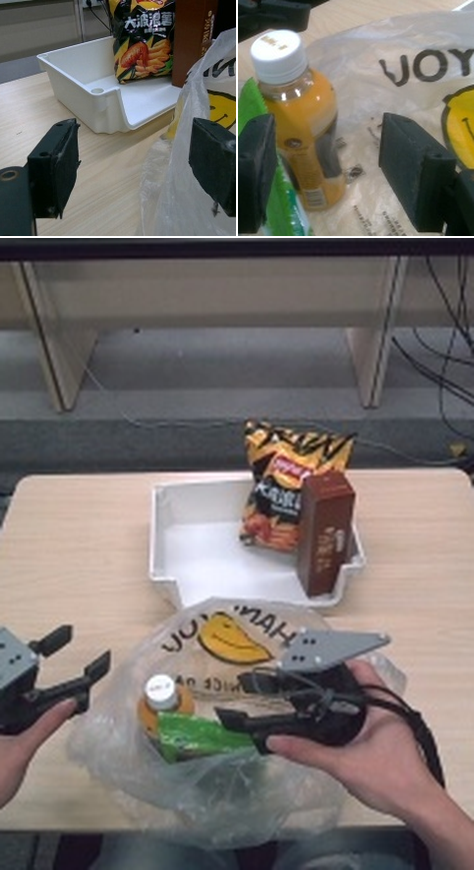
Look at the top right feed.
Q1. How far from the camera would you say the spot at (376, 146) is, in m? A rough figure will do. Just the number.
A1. 0.29

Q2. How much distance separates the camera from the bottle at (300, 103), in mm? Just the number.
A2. 150

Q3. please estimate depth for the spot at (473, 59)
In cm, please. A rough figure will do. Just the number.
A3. 22

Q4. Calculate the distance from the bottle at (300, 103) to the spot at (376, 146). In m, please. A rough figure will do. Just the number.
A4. 0.15

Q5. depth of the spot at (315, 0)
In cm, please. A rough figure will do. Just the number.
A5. 133

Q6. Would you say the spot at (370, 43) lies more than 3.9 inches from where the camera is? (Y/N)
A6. Y

